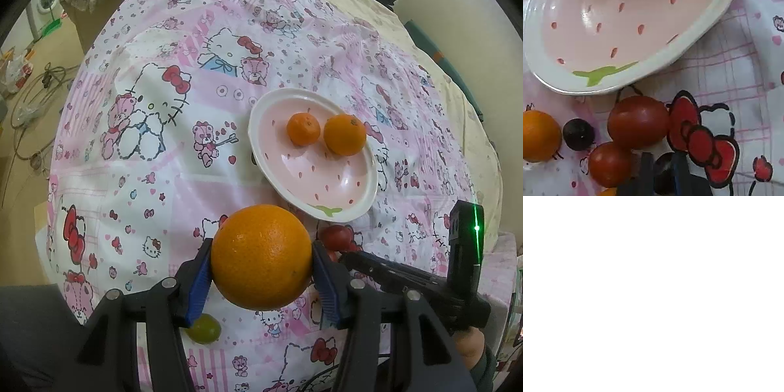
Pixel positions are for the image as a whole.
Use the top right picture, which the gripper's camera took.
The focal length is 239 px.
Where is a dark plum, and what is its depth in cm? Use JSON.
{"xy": [578, 134], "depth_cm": 16.2}
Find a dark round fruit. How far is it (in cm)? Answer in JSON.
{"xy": [664, 175], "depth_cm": 12.3}
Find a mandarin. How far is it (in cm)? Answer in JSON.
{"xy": [536, 136], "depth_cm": 16.0}
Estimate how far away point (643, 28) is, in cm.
16.2
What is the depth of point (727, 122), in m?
0.13
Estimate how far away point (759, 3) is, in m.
0.12
